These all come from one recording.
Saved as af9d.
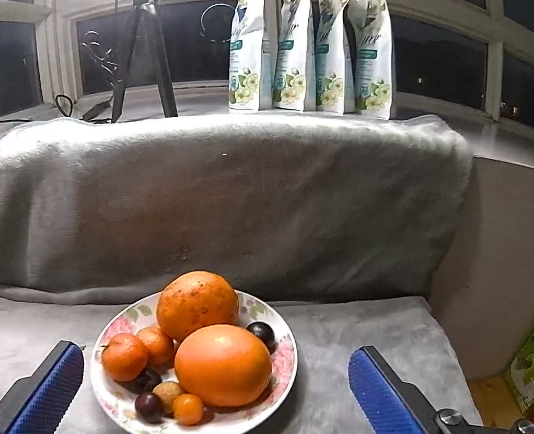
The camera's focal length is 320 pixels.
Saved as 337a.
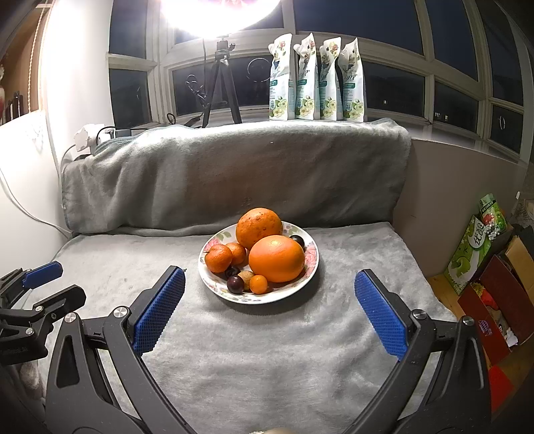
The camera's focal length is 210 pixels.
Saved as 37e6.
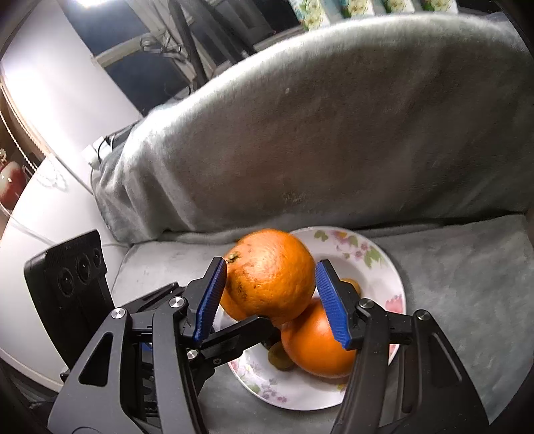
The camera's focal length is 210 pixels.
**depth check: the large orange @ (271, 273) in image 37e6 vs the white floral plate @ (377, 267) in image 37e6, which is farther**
The white floral plate is the farther one.

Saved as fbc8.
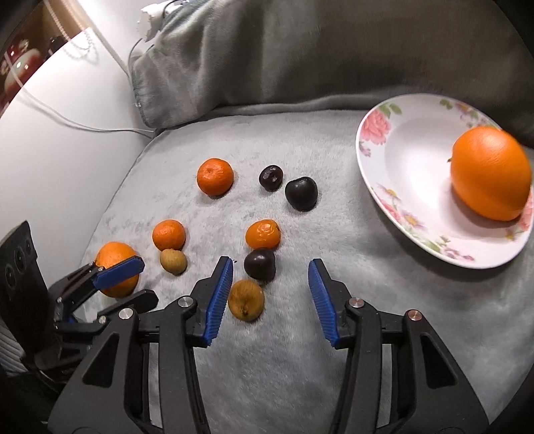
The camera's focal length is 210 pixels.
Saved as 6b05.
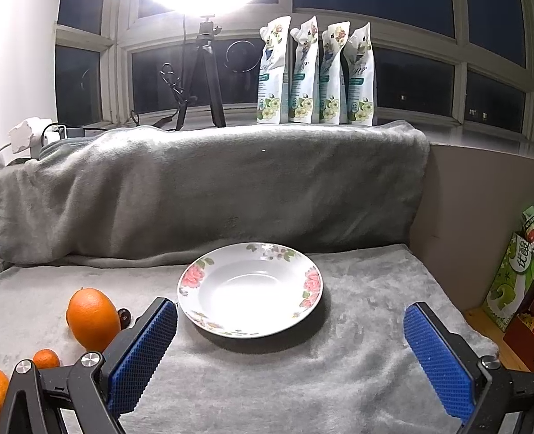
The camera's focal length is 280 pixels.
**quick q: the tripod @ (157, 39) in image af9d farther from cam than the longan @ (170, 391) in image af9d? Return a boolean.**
true

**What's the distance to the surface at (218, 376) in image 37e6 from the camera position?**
It's roughly 17.6 cm from the lens.

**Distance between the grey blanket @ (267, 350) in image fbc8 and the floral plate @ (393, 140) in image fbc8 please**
About 19.6 cm.

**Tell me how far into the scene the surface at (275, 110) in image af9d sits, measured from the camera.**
The depth is 44.2 cm.

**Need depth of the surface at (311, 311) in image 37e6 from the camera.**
I'd say 12.7 cm.

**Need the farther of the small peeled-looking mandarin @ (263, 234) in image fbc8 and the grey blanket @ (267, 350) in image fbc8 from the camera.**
The small peeled-looking mandarin, by depth.

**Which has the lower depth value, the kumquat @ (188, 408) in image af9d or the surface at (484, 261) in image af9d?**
The kumquat @ (188, 408) in image af9d is nearer the lens.

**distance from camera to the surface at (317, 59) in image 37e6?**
9.3 cm.

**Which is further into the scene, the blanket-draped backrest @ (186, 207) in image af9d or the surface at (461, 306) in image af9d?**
The surface at (461, 306) in image af9d is further.

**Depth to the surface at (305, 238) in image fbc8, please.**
15.4 cm.

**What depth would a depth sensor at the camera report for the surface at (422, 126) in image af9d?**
Its depth is about 32.4 cm.

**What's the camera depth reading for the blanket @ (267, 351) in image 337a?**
Looks like 19.1 cm.

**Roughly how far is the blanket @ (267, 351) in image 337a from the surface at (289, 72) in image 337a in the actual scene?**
It comes to 51.8 cm.

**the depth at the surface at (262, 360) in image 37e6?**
Roughly 16.1 cm.

